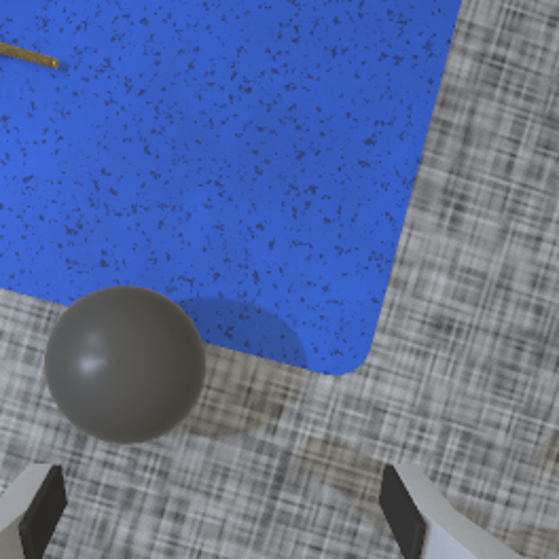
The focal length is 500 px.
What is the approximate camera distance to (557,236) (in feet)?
0.784

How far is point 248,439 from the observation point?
0.657 ft

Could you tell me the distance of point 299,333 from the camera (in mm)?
213

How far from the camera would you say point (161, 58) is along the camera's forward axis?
0.233 metres

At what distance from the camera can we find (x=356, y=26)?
0.248m

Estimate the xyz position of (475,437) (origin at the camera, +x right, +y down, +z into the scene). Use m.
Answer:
(0.084, 0.071, 0.213)

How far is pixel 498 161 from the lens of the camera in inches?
9.57

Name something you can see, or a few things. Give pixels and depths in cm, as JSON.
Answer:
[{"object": "ball", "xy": [125, 365], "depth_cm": 14.7}, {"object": "bolt", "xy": [17, 51], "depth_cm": 22.1}]

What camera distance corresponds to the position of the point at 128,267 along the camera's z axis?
8.28 inches

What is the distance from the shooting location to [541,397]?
0.726ft
